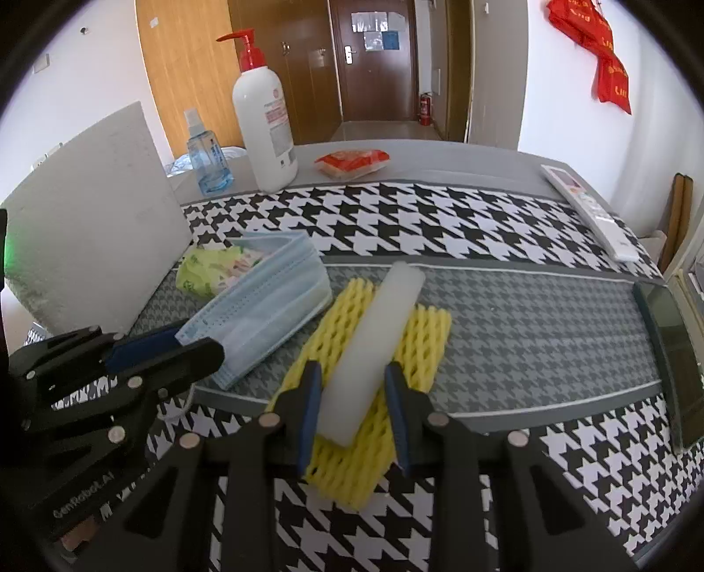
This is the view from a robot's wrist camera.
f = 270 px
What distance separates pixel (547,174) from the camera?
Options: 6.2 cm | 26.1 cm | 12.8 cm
26.1 cm
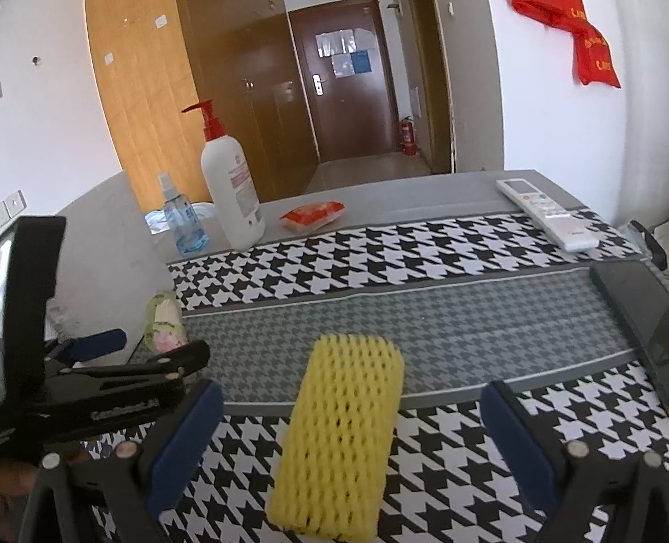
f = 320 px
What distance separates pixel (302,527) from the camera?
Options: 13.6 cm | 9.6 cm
9.6 cm
